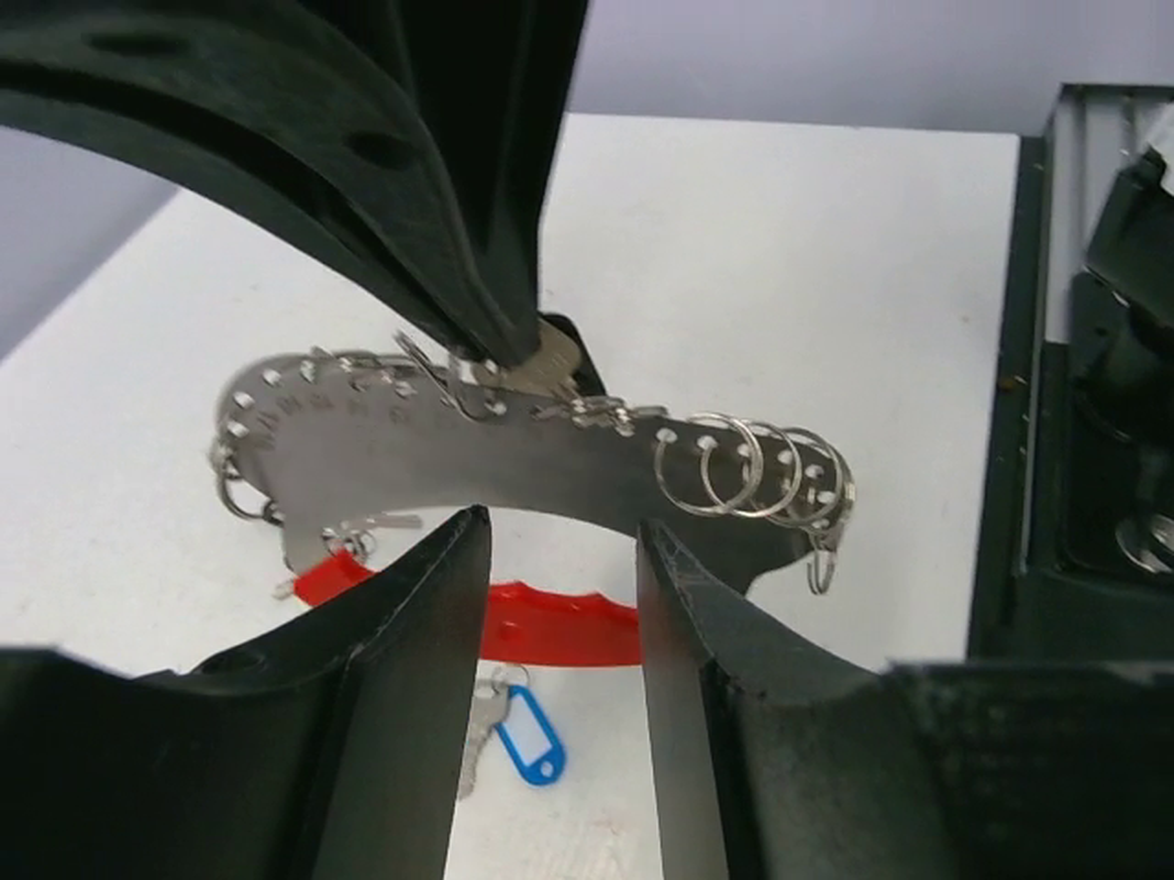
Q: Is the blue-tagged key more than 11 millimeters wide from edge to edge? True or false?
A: True
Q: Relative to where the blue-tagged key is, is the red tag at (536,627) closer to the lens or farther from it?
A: Closer
